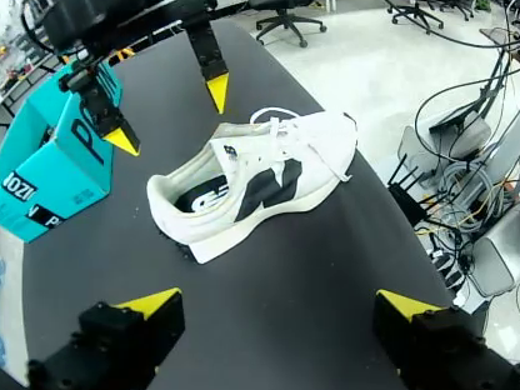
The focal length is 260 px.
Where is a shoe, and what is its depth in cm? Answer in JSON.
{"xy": [243, 184], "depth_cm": 27.1}
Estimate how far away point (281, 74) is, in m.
0.51
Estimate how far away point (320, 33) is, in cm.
205.1
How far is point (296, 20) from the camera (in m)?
1.98
